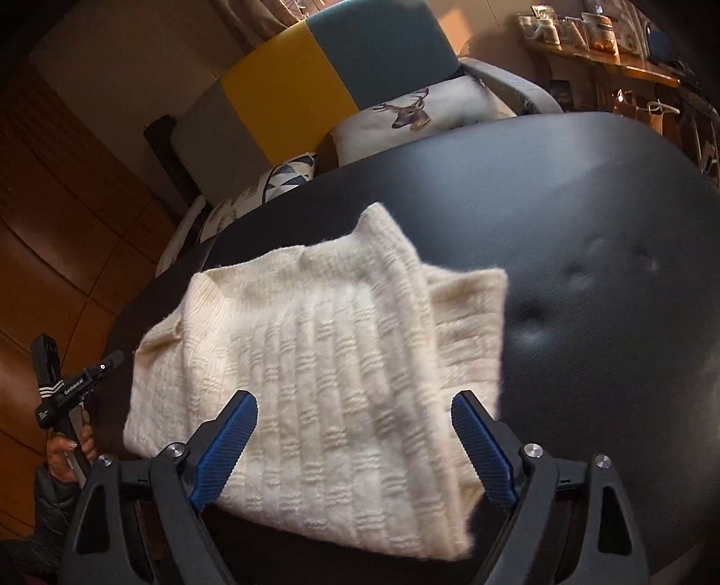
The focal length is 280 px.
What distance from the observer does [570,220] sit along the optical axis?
0.597ft

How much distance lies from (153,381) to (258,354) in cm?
19.8

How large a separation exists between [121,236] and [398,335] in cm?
155.6

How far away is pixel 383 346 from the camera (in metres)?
0.173

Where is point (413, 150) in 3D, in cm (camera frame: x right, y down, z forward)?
(8.7, -23.7, 34.4)

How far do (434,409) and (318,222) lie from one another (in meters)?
0.292

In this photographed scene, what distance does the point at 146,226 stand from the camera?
46.03 inches

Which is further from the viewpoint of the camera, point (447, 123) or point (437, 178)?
point (447, 123)

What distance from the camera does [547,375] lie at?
14.6 centimetres

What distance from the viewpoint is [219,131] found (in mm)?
786

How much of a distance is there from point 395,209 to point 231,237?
34.2cm

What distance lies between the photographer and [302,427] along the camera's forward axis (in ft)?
0.559

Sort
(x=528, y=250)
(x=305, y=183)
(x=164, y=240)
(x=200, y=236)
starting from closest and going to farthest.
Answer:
1. (x=528, y=250)
2. (x=305, y=183)
3. (x=200, y=236)
4. (x=164, y=240)

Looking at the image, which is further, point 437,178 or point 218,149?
point 218,149

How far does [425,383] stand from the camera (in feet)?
0.484

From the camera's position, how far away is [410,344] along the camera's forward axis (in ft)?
0.537

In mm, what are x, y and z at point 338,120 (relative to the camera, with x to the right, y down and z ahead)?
(-50, -633, 743)
